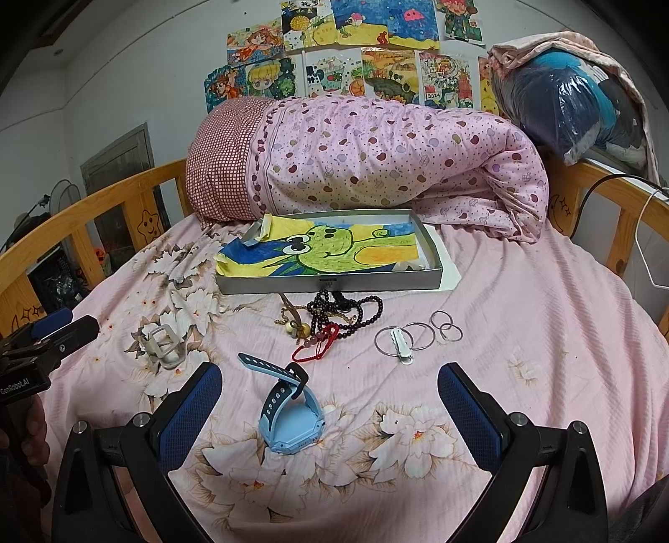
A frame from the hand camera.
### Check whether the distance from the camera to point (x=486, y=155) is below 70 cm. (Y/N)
Y

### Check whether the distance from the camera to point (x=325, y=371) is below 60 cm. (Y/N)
Y

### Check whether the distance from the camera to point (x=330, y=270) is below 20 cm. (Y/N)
N

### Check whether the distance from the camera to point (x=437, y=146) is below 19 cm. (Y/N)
N

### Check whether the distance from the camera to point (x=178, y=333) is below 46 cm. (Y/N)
Y

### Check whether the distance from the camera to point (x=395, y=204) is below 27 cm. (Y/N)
N

